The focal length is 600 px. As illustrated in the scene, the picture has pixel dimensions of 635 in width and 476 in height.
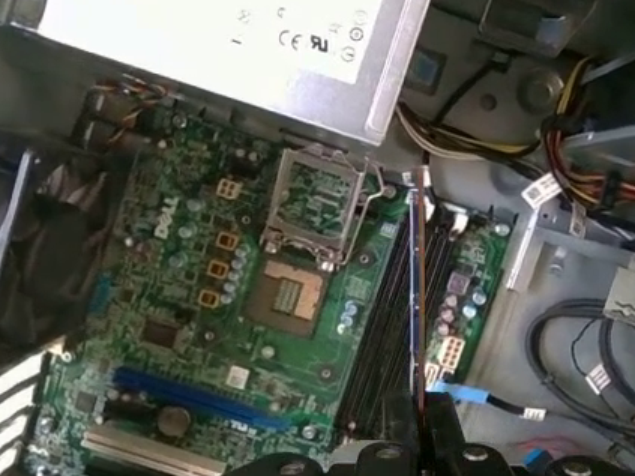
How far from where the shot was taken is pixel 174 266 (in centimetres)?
36.2

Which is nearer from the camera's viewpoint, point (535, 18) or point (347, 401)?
point (535, 18)

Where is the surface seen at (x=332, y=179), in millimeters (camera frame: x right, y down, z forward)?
(9, -35, 356)

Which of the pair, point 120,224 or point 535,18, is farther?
point 120,224

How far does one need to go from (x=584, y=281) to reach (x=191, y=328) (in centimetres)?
24.7

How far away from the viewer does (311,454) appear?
14.76 inches

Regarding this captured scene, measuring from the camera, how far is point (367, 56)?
8.26 inches

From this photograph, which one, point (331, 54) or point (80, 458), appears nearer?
point (331, 54)

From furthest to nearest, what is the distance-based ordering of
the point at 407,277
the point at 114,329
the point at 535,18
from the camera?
the point at 114,329 → the point at 407,277 → the point at 535,18

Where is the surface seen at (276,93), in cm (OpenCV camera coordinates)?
(-1.4, -5.2, 21.4)

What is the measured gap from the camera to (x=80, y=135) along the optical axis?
12.10 inches

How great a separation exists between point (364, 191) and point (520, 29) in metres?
0.15

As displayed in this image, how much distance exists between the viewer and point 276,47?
0.697ft

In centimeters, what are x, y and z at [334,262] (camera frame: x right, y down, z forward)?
(1.0, 1.4, 35.7)

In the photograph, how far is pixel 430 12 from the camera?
350 millimetres

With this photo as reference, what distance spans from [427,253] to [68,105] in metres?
0.20

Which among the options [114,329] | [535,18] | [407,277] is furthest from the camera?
[114,329]

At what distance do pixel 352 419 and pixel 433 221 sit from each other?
0.13m

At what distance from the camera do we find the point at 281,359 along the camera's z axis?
0.37 m

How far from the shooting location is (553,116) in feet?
0.97

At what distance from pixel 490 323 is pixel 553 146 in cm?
12.1

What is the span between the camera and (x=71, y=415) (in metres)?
0.39

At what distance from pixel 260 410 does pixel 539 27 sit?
10.73 inches
